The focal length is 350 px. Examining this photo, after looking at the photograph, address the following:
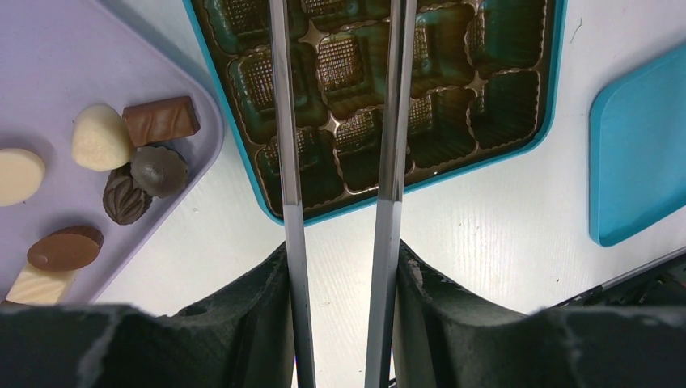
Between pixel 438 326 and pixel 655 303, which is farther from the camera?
pixel 655 303

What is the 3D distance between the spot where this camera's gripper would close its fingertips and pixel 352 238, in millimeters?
131

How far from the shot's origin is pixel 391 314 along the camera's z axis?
10.5cm

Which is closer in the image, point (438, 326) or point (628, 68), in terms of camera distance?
point (438, 326)

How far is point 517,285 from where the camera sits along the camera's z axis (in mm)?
374

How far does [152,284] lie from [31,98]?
13.4cm

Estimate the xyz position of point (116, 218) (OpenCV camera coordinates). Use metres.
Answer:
(-0.134, 0.013, 0.199)

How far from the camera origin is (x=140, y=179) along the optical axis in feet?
0.624

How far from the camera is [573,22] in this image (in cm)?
25.3

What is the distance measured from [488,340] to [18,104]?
9.21 inches

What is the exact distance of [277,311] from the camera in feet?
0.279

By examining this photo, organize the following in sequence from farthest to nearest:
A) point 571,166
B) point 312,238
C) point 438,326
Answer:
point 571,166
point 312,238
point 438,326

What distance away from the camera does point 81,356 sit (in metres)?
0.032

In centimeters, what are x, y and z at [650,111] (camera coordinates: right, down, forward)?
(27.2, -7.6, 31.2)

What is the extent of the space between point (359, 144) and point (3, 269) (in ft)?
0.738

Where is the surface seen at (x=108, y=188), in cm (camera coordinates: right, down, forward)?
(-13.3, -0.4, 19.2)

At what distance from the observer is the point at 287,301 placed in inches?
3.92

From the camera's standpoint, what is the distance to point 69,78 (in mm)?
175

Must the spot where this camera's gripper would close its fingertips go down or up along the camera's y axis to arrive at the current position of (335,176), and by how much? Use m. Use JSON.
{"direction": "up", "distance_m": 0.029}

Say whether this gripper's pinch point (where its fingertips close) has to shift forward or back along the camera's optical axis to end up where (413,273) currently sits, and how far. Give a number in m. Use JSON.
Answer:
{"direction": "back", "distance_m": 0.053}

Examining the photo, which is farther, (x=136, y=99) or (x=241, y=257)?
(x=241, y=257)

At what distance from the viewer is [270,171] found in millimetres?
181

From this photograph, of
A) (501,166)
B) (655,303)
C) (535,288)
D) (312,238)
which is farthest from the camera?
(655,303)

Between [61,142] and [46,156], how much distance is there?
1.2 centimetres

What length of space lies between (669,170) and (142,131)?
0.474 meters

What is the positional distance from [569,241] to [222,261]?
34.6cm

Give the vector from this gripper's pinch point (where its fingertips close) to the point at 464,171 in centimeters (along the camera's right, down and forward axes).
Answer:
(7.3, -3.3, 6.3)
